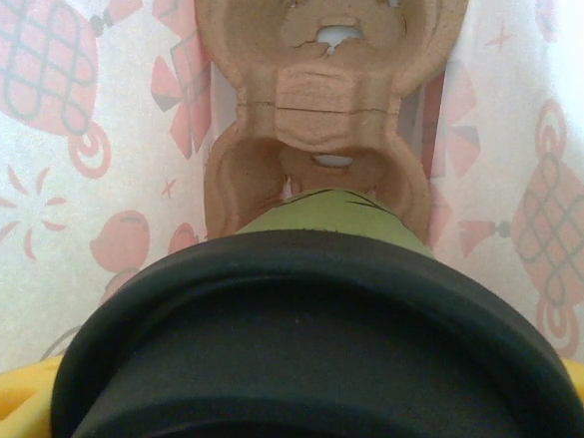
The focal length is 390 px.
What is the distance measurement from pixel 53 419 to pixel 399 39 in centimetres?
19.7

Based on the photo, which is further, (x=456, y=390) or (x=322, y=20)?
(x=322, y=20)

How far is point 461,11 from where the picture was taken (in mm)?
138

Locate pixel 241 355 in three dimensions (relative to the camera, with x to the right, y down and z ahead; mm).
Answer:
(-7, 18, 51)

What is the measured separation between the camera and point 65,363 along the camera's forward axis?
66 millimetres

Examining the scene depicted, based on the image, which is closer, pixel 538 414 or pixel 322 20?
pixel 538 414

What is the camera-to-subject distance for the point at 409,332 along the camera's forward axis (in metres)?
0.056

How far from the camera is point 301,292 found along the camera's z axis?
59 millimetres

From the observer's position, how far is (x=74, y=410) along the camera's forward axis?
66 millimetres

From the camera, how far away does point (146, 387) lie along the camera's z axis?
0.052 m

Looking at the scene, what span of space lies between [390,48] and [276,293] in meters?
0.162

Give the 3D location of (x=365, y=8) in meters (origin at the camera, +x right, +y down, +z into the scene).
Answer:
(0.036, -0.103, 0.189)

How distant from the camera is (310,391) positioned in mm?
46

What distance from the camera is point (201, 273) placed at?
0.190 ft

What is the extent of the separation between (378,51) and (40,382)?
0.181m

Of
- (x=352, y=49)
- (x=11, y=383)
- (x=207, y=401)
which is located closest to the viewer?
(x=207, y=401)

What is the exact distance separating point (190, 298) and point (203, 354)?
0.45 inches
